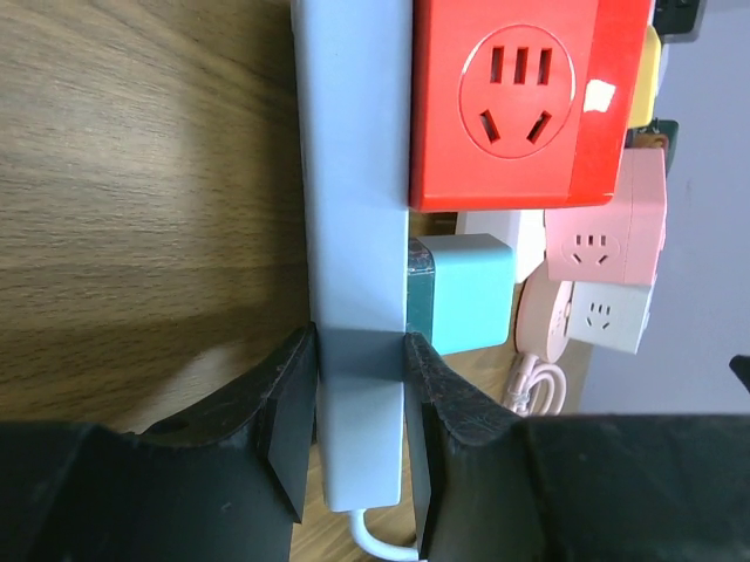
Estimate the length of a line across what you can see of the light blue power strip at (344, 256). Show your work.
Actual span ≈ 2.7 cm
Edge pixels: (308, 256), (406, 256)
Span in pixels = 406 - 308 = 98 px
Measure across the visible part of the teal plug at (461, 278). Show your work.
Actual span ≈ 4.2 cm
Edge pixels: (461, 234), (461, 351)
Span in pixels = 351 - 234 = 117 px
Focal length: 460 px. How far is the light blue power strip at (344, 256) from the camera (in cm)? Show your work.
Distance = focal length * actual span / span in pixels = 460 * 2.7 / 98 = 12.7 cm
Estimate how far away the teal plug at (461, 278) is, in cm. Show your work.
Distance = focal length * actual span / span in pixels = 460 * 4.2 / 117 = 16.5 cm
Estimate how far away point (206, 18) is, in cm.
11.7
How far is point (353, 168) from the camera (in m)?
0.116
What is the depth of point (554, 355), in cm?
40.4
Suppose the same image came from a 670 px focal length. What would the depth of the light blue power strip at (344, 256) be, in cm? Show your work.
Distance = focal length * actual span / span in pixels = 670 * 2.7 / 98 = 18.5 cm
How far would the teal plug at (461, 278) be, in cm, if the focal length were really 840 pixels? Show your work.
Distance = focal length * actual span / span in pixels = 840 * 4.2 / 117 = 30.2 cm
